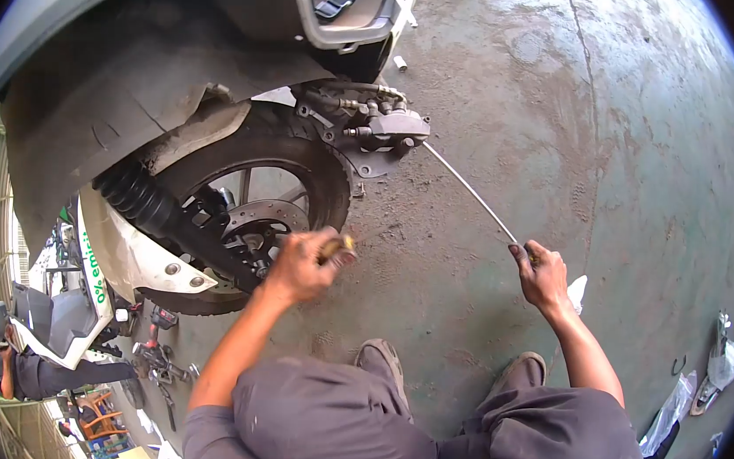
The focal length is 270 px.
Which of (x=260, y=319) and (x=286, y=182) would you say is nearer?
(x=260, y=319)

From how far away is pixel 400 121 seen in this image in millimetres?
340

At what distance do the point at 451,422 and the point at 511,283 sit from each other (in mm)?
356

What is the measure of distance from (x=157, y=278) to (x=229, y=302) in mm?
247

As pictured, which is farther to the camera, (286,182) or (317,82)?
(286,182)

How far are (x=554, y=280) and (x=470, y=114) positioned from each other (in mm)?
375

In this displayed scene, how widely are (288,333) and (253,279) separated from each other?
0.334 meters

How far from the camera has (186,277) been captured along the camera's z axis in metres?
0.285

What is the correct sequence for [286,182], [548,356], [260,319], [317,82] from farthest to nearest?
[286,182]
[548,356]
[260,319]
[317,82]

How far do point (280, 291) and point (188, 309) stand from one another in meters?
0.250

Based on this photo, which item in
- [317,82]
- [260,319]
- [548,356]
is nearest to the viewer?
[317,82]

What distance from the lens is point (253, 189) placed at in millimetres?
746

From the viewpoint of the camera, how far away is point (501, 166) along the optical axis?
1.624 feet

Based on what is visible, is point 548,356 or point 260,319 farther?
point 548,356

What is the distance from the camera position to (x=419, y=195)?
0.560 metres

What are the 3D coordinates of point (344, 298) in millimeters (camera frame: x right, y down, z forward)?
(-51, 159, 610)

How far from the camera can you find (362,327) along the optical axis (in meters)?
0.592

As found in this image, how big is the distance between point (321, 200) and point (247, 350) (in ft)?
0.949

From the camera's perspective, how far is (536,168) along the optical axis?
46.2 centimetres

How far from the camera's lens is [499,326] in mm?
482

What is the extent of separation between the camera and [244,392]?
213mm

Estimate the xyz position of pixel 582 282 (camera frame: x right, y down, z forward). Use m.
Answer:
(0.433, 0.102, 0.410)

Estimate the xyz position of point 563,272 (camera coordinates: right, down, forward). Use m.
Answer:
(0.319, 0.068, 0.353)
